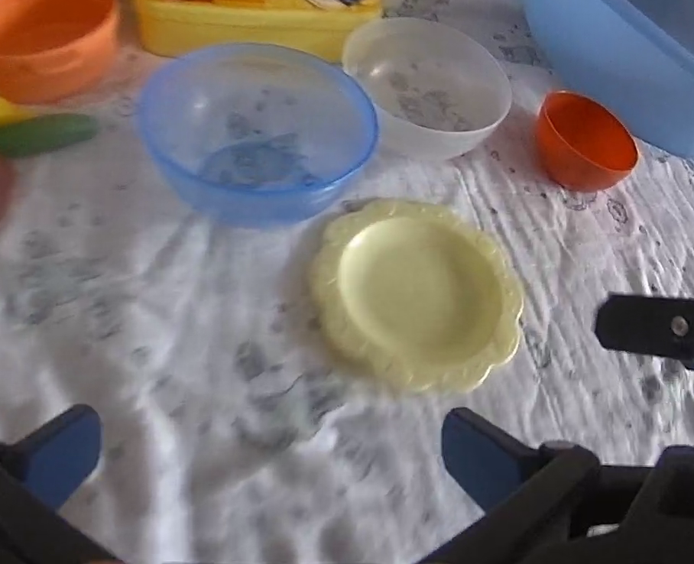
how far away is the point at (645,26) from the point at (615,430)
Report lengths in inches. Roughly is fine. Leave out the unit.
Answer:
9
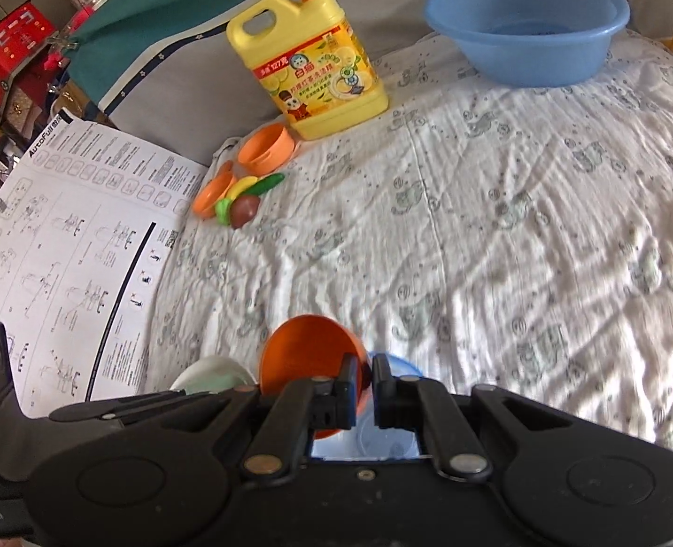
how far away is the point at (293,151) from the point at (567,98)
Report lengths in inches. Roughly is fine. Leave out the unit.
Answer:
16
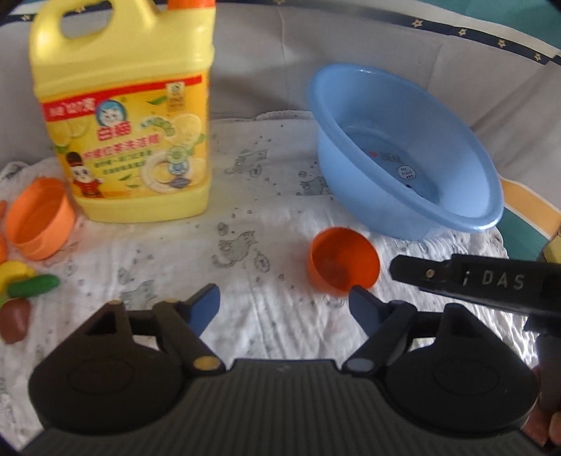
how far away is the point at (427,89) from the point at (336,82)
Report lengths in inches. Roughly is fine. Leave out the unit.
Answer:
7
